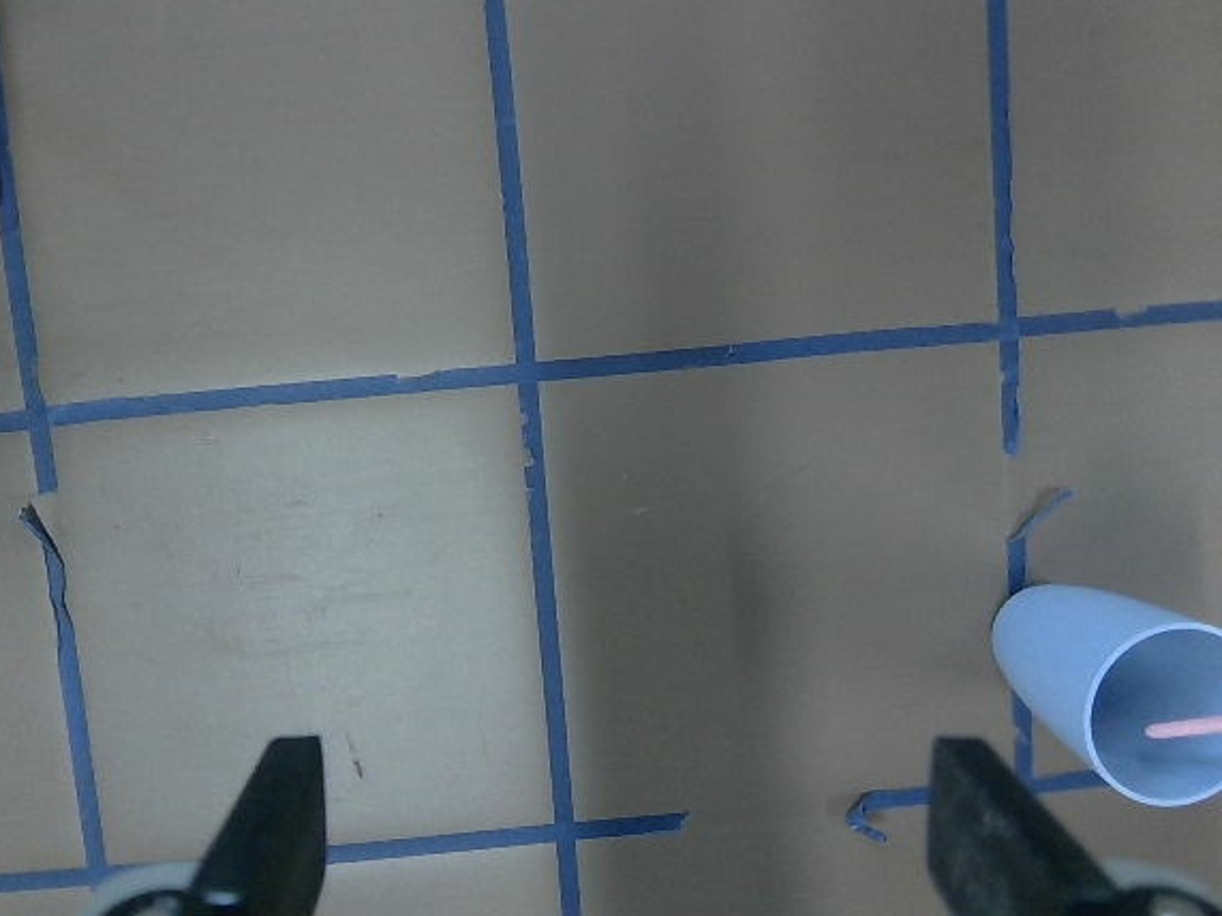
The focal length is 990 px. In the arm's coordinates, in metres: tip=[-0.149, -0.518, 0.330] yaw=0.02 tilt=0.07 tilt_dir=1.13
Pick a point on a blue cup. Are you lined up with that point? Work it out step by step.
Blue cup: at (1105, 664)
Spot straight below the gripper: (551, 489)
Error right in the picture ~ 0.222 m
Error up in the picture ~ -0.063 m
Picture right, in the arm's axes = (cos(yaw), sin(yaw)) = (cos(0.02), sin(0.02)) = (1.000, 0.020)
Picture up, in the arm's axes = (-sin(yaw), cos(yaw)) = (-0.020, 1.000)
Move = error right * picture right + error up * picture up = 0.222 * (1.000, 0.020) + (-0.063) * (-0.020, 1.000) = (0.223, -0.059) m
New position = tip + move = (-0.149, -0.518) + (0.223, -0.059) = (0.074, -0.577) m
Length of the move = sqrt(0.223**2 + (-0.059)**2) = 0.231 m
Lined up (within 0.02 m)? 0.231 >= 0.02, so no
